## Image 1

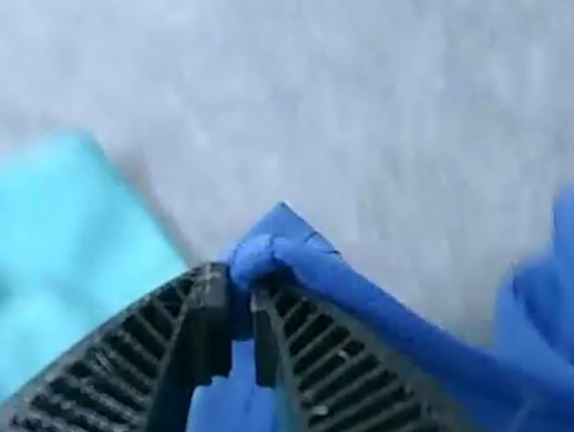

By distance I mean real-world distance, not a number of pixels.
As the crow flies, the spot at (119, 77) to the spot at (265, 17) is 7.5 cm.
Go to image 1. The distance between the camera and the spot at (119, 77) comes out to 35.4 cm.
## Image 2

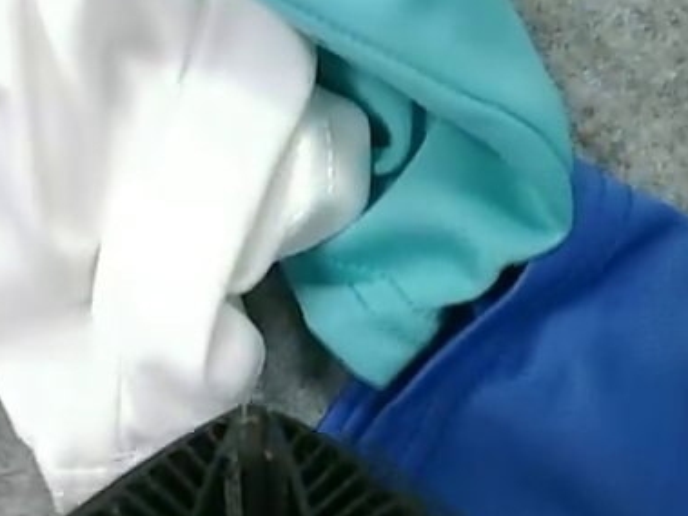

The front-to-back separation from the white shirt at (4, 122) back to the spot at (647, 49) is 4.7 cm.
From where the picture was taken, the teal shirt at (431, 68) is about 13.1 cm away.
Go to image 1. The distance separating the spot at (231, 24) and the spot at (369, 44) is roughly 7.1 cm.
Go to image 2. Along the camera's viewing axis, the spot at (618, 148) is 17.5 cm out.
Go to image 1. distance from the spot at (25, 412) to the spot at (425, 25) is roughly 27.0 cm
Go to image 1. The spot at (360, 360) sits 10.5 cm from the camera.
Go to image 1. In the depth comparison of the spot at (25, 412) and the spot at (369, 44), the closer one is the spot at (25, 412).
